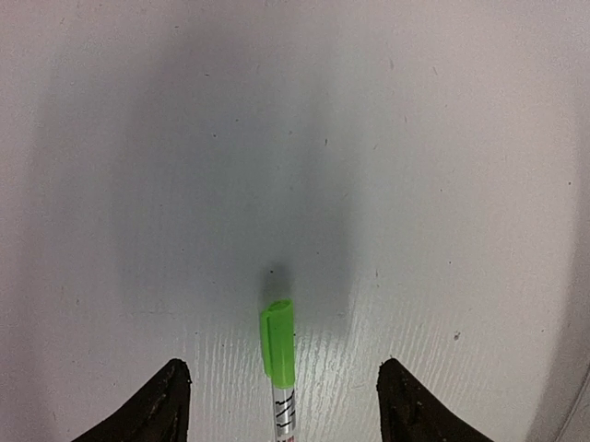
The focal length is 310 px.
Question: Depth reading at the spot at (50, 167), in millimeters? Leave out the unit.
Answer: 135

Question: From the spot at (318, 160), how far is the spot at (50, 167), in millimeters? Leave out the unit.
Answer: 142

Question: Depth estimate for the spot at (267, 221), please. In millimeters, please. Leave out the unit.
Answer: 141

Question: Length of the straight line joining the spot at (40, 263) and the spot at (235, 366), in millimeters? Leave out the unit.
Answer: 122

